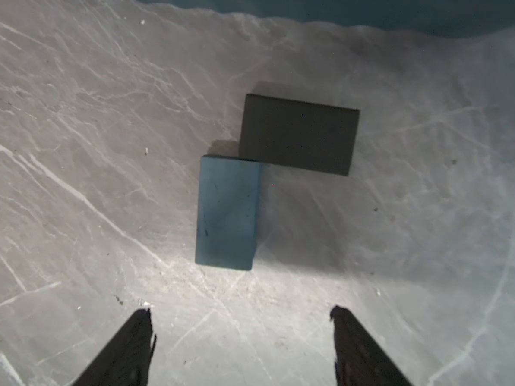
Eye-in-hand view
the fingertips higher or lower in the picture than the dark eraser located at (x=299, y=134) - lower
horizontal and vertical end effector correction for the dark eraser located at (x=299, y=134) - right 0.02m, then up 0.05m
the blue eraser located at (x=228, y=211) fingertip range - 0.04m
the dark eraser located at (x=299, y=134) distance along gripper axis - 0.04m
